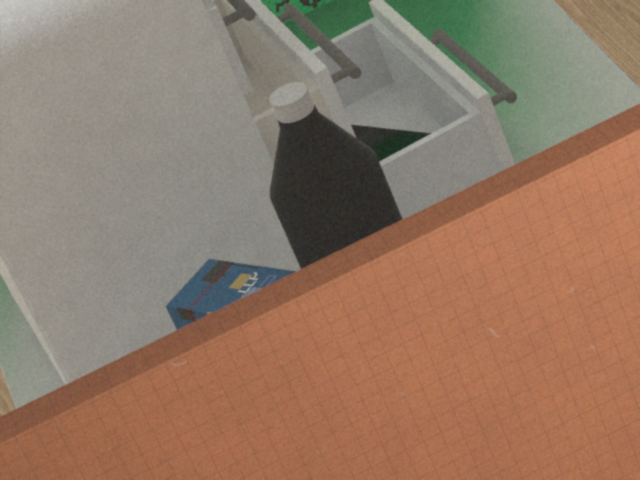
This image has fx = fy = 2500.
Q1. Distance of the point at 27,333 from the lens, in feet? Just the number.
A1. 7.6

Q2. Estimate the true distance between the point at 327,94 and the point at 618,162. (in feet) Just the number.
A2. 3.2

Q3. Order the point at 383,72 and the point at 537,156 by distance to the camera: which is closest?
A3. point at 537,156

